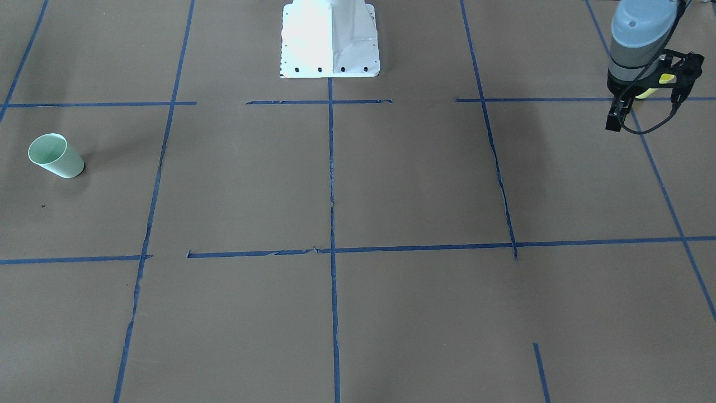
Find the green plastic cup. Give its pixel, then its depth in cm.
(51, 151), 85.1 cm
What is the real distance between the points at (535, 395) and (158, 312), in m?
0.744
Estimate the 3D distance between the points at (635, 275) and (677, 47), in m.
0.760
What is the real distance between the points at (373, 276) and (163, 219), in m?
0.477
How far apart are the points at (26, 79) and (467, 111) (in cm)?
112.9
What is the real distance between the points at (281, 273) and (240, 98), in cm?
47.2
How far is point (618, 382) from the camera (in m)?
0.753
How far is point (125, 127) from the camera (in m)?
0.940
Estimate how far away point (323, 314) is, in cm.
78.0
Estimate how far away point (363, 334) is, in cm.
76.6
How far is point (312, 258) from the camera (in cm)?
82.5
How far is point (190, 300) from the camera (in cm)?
77.9
